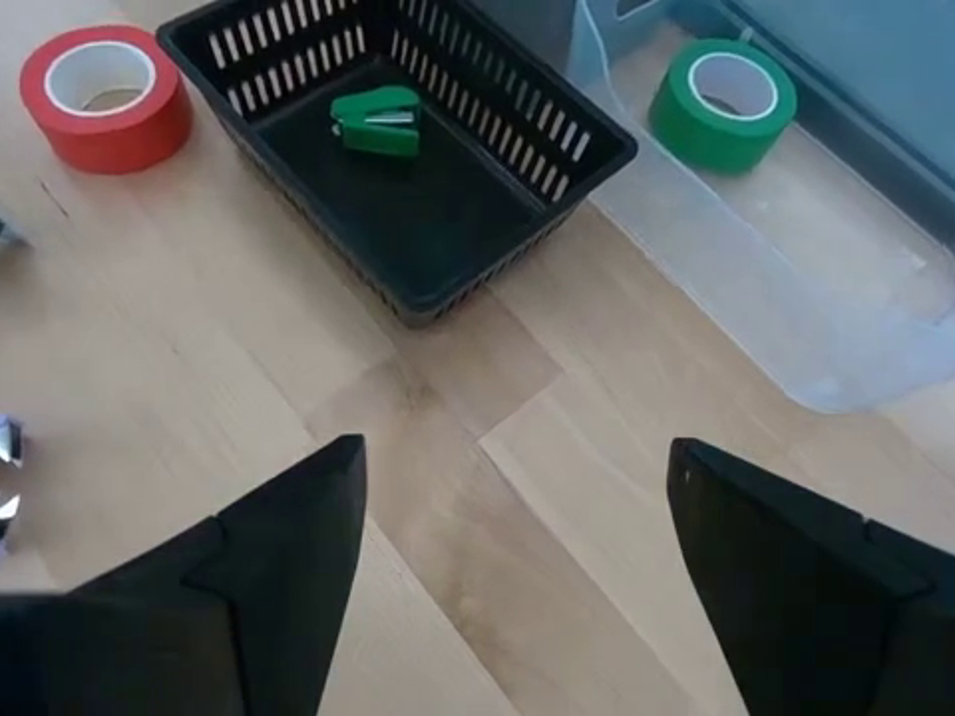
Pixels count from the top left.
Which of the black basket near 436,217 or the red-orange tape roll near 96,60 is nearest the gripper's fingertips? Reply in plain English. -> The black basket sits closer.
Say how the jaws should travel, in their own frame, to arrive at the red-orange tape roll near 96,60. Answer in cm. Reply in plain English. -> You'd move 17.1cm to the left, 7.8cm up and 21.1cm forward.
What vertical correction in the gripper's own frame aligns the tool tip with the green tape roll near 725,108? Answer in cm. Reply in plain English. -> For the arm to point straight at the green tape roll near 725,108, its up/down shift in the gripper's frame is 5.9cm up.
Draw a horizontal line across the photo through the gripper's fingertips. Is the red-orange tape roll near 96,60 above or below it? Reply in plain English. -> The red-orange tape roll near 96,60 appears above the gripper's fingertips in the photo.
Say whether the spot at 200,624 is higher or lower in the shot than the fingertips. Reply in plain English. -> In the shot, the spot at 200,624 appears lower than the fingertips.
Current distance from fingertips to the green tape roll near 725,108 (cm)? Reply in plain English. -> 27.3cm away.
